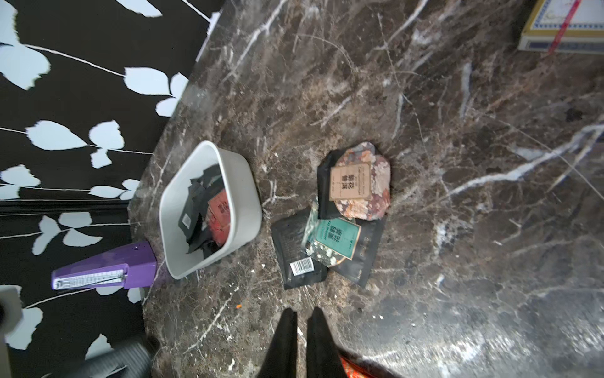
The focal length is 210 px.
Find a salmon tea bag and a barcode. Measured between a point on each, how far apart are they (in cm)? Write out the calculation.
Salmon tea bag: pixel (359, 176), depth ≈ 22.8 cm
Barcode: pixel (303, 265), depth ≈ 28.4 cm
Gap in the image plane ≈ 12.2 cm
Depth gap = 28.4 - 22.8 = 5.6 cm
Distance = √(gap in the image plane² + depth gap²) = √(12.2² + 5.6²) = 13.4 cm
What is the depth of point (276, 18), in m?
0.32
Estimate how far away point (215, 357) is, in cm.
41.8
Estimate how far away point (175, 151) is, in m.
0.55
